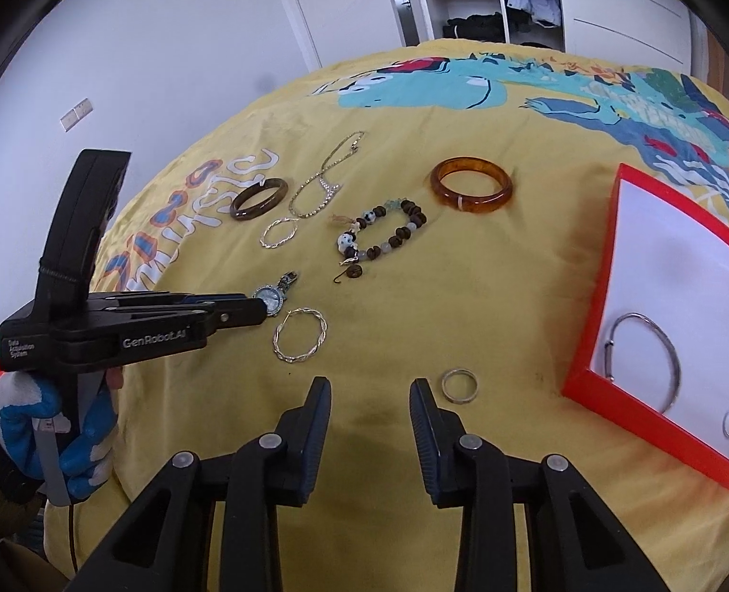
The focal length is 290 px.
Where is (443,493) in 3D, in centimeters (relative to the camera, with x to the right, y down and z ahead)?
(2.0, 5.1, 6.1)

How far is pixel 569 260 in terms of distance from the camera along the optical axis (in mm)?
169

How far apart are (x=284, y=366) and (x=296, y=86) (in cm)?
93.3

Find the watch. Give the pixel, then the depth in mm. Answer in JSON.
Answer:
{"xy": [275, 296], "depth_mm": 215}

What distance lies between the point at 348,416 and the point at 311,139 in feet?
1.264

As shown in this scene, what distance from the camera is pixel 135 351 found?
101mm

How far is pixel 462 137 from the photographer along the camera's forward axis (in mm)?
289

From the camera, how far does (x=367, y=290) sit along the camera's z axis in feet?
0.649

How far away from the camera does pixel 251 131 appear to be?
1.659 feet

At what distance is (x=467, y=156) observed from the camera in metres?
0.265

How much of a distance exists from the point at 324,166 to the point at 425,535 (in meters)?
0.354

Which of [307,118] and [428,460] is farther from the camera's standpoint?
[307,118]

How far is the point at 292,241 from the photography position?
0.251m

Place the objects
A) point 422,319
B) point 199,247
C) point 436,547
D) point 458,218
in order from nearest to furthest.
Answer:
point 436,547 < point 422,319 < point 458,218 < point 199,247

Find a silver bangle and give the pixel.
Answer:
(644, 361)

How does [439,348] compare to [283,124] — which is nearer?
[439,348]

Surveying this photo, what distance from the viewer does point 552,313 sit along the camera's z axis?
0.502 feet

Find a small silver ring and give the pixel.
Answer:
[458,384]

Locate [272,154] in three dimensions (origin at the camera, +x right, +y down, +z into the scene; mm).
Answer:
(-138, -214, 389)

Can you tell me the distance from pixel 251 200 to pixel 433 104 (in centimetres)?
30.2

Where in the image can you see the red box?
(597, 296)
